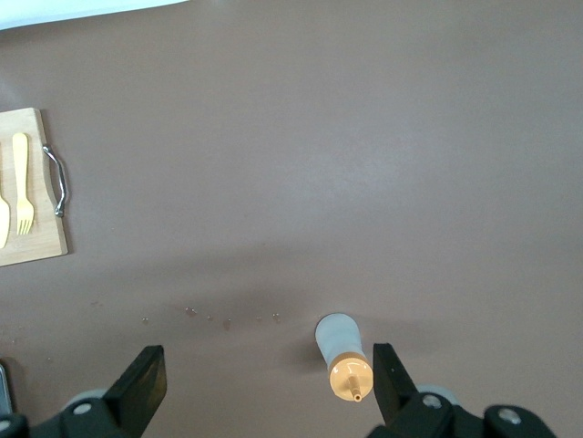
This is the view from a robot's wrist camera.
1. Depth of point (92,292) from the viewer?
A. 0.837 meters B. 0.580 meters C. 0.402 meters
B
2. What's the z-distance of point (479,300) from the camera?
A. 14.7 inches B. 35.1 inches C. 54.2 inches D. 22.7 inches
D
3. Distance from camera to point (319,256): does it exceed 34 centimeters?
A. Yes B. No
A
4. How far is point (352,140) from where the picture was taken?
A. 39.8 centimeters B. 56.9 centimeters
B
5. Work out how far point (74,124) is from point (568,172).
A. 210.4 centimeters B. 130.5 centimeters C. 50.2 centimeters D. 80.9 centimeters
D
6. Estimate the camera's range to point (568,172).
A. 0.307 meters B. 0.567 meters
B
